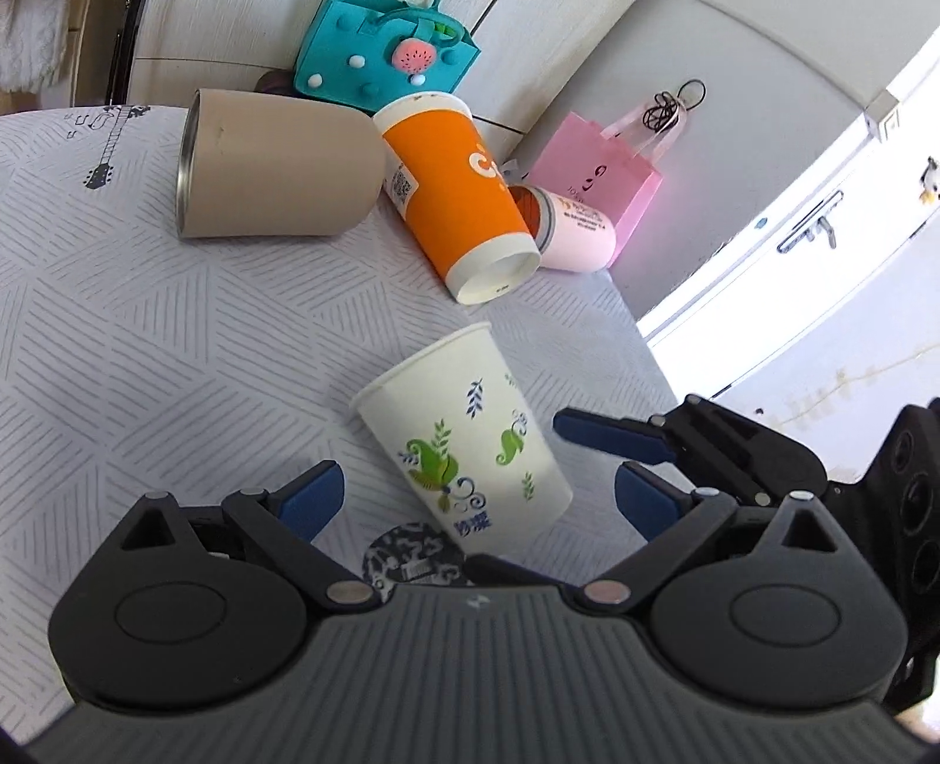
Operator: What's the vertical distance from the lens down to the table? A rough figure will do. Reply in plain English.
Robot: The lens's height over the table is 7 inches.
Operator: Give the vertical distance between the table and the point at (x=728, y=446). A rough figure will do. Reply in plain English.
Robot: The point at (x=728, y=446) is 4 inches above the table.
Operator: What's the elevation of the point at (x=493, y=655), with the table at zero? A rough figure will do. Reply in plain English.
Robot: The point at (x=493, y=655) is 5 inches above the table.
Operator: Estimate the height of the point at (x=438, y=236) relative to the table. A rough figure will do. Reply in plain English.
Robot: Relative to the table, the height of the point at (x=438, y=236) is 1 inch.
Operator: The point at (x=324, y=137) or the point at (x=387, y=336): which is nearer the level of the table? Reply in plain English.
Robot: The one that's lower is the point at (x=387, y=336).
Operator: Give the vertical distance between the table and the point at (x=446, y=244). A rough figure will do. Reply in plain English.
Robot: Relative to the table, the height of the point at (x=446, y=244) is 1 inch.
